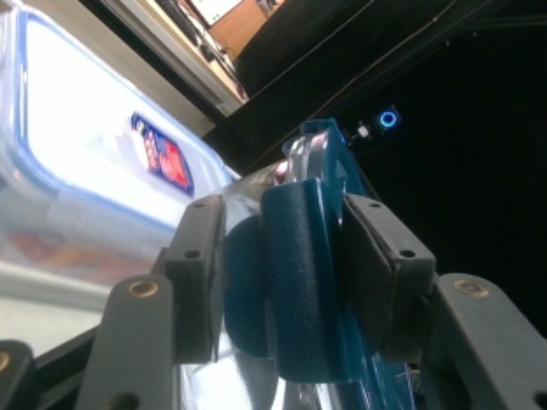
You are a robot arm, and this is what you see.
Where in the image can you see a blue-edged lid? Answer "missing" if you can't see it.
(67, 151)
